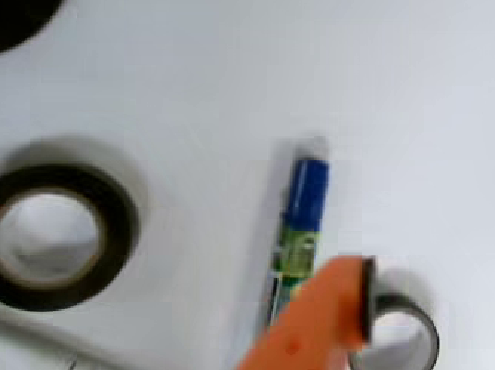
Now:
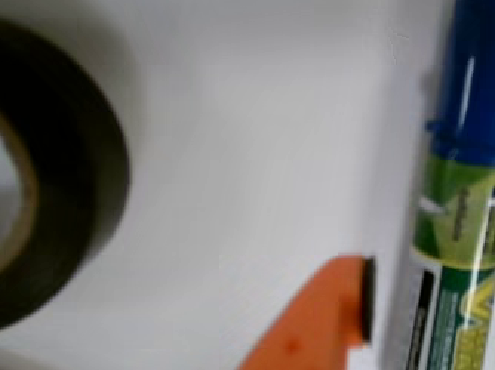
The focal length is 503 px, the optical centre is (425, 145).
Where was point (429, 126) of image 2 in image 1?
[281, 213]
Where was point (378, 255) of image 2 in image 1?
[256, 277]
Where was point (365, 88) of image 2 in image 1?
[253, 197]
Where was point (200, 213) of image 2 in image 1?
[169, 255]
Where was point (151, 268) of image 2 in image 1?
[141, 283]
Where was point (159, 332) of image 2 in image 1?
[140, 316]
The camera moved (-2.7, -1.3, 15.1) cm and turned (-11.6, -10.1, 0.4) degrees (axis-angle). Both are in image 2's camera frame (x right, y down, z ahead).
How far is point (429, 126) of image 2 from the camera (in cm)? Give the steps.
Same point in image 1: (281, 213)
Lens distortion: small
With the camera's turn undone = (281, 213) rotated by (11.6, 10.1, -0.4) degrees = (374, 111)
Shift in x = 374 - 429 = -55 px
Pixels from centre = 374 - 425 = -51 px
Depth = (focal length * move right - pixels from centre * move ahead) / shift = (503 * (-2.7) - (-51) * 15.1) / (-55) = (-1358.1 - (-770.1)) / (-55) = -588 / (-55) = 10.7 cm
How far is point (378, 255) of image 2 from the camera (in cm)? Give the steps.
Same point in image 1: (256, 277)
Lens distortion: small
With the camera's turn undone = (256, 277) rotated by (11.6, 10.1, -0.4) degrees = (354, 170)
Shift in y = 170 - 255 = -85 px
Pixels from centre = 170 - 145 = 25 px
Depth = (focal length * move down - pixels from centre * move ahead) / shift = (503 * (-1.3) - 25 * 15.1) / (-85) = (-653.9 - 377.5) / (-85) = -1031.4 / (-85) = 12.1 cm
